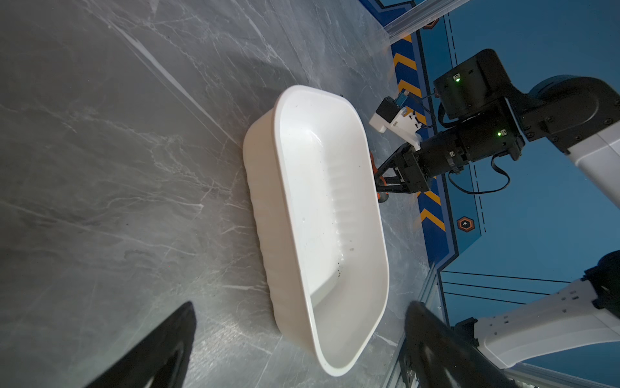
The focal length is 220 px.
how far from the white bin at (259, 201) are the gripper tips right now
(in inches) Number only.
4.6

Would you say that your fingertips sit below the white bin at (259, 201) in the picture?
yes

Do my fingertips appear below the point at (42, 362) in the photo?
no

